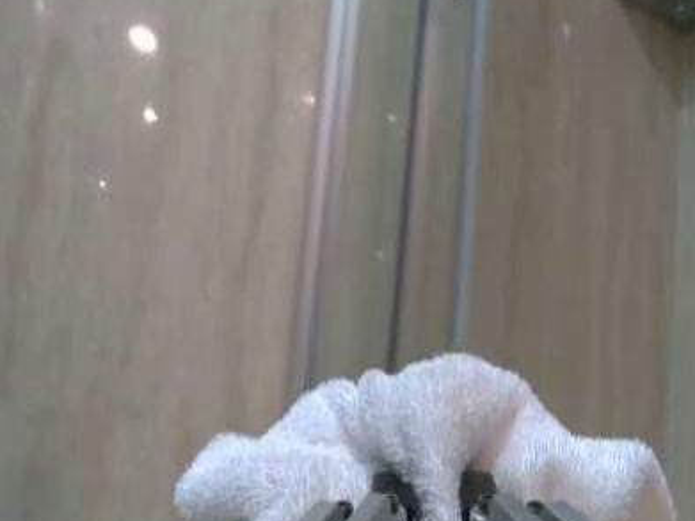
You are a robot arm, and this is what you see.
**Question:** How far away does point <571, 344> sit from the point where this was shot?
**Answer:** about 45 inches

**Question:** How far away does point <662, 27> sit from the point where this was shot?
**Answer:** about 52 inches

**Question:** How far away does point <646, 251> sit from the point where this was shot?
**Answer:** about 48 inches

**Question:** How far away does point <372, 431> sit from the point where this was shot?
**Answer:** about 8 inches

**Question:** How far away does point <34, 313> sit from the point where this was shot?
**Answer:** about 34 inches

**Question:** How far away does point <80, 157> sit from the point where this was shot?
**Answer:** about 36 inches

